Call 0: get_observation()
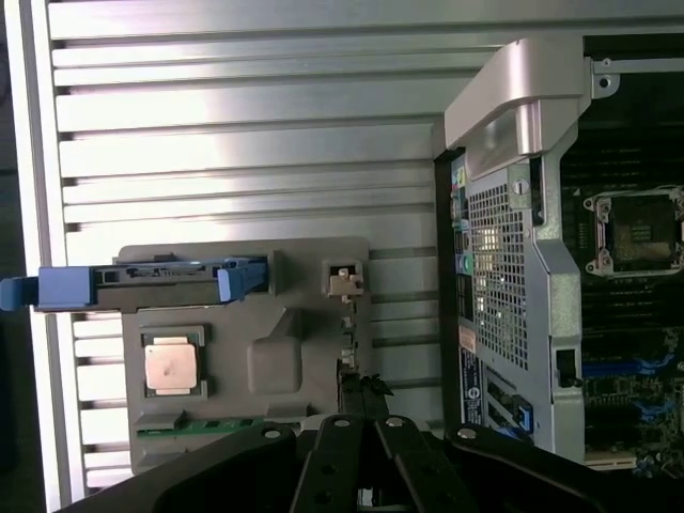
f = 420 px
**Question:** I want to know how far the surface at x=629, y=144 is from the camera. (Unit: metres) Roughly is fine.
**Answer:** Approx. 0.36 m.

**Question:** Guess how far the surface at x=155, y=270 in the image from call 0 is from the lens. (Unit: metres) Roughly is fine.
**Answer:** Approx. 0.22 m.

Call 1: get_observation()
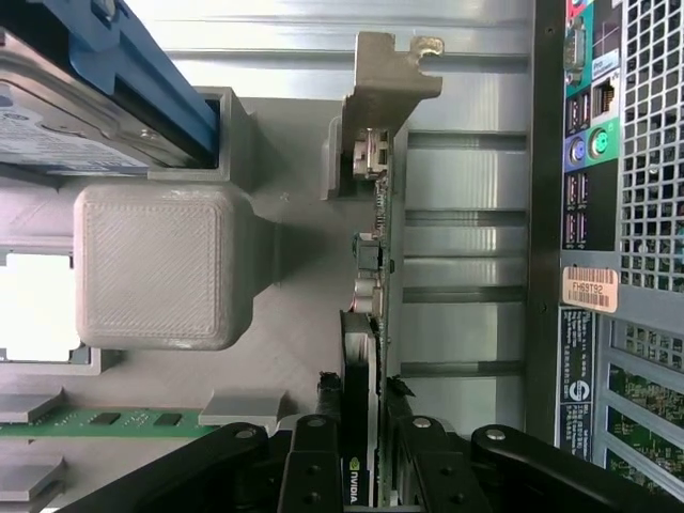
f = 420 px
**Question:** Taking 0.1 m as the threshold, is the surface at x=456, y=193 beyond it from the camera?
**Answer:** Yes.

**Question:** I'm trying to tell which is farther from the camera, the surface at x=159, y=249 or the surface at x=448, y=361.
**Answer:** The surface at x=448, y=361.

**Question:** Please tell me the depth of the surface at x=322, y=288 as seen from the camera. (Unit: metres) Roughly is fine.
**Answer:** Approx. 0.21 m.

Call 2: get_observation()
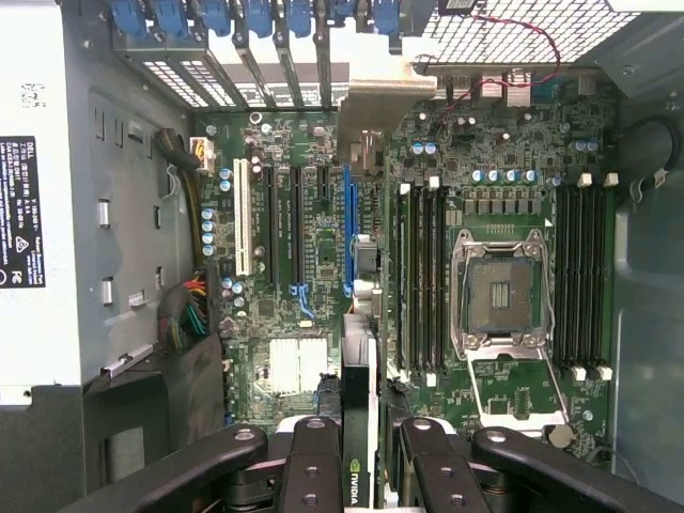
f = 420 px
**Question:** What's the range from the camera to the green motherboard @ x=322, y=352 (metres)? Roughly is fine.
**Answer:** Approx. 0.33 m.

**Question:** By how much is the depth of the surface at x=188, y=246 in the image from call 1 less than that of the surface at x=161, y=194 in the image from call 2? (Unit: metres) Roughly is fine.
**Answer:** 0.20 m.

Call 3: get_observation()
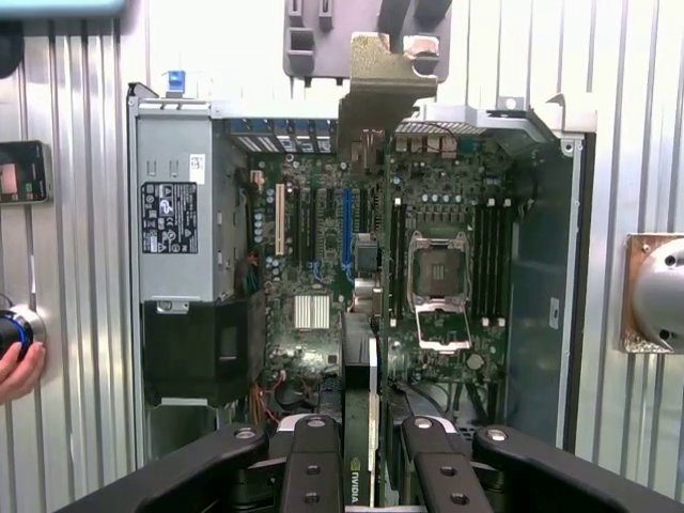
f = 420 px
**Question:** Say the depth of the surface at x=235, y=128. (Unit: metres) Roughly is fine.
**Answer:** Approx. 0.40 m.

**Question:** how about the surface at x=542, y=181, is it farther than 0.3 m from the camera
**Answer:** Yes.

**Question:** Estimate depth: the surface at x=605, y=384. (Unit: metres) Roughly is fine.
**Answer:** Approx. 0.57 m.

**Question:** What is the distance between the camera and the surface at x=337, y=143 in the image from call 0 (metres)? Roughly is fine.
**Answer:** Approx. 0.37 m.

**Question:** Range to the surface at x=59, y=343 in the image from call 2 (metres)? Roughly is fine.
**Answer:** Approx. 0.18 m.

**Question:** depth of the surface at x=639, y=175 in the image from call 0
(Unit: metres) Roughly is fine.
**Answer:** Approx. 0.36 m.

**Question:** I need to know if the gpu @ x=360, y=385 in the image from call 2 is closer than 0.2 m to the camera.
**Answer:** Yes.

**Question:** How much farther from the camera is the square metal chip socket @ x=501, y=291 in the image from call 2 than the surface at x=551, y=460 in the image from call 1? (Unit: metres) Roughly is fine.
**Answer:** 0.24 m.

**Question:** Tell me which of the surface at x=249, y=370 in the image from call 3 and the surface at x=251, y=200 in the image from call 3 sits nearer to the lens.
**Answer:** The surface at x=249, y=370 in the image from call 3.

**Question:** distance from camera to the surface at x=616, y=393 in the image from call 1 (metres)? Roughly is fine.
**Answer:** Approx. 0.19 m.

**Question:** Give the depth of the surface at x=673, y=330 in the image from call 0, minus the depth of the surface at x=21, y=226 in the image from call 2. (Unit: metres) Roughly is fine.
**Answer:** 0.19 m.

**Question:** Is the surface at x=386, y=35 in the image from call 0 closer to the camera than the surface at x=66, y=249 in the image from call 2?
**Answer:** No.

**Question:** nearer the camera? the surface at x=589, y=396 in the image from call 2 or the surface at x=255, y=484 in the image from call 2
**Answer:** The surface at x=255, y=484 in the image from call 2.

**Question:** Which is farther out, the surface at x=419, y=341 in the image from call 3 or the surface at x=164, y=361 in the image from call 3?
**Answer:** The surface at x=419, y=341 in the image from call 3.

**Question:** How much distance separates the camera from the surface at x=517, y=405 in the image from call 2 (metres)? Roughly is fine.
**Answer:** Approx. 0.33 m.

